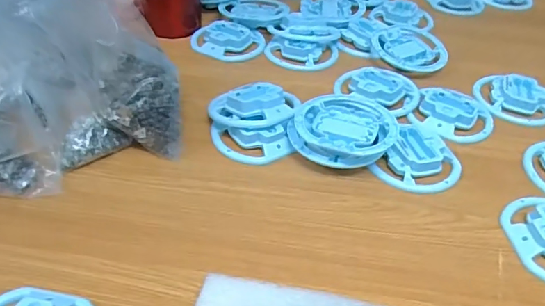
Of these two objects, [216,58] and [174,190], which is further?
[216,58]

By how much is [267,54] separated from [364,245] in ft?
1.112

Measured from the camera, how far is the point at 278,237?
1.353ft

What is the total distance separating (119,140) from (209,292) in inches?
8.16

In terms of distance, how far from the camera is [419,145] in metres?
0.498

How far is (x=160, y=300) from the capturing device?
36.0 centimetres

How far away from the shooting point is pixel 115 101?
0.455 meters

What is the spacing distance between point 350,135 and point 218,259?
0.612 feet

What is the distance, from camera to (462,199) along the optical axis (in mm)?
464

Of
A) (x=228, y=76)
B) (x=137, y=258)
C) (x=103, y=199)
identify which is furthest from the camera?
(x=228, y=76)

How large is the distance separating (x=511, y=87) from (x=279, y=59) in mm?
310

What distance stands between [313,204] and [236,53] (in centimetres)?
29.3

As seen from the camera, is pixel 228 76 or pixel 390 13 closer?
pixel 228 76

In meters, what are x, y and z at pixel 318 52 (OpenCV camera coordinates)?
(0.065, -0.141, 0.645)

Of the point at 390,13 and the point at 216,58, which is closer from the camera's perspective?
the point at 216,58

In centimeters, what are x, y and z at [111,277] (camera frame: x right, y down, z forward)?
(-13.1, 10.2, 37.4)

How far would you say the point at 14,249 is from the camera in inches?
15.36

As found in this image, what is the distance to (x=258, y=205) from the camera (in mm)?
439

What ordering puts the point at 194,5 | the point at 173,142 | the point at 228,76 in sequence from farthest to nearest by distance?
the point at 194,5, the point at 228,76, the point at 173,142

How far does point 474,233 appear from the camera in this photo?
43.2 cm

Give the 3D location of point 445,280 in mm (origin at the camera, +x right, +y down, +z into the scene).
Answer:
(146, 108, 388)

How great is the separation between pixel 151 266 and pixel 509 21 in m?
0.750

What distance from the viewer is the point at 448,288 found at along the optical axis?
15.03 inches
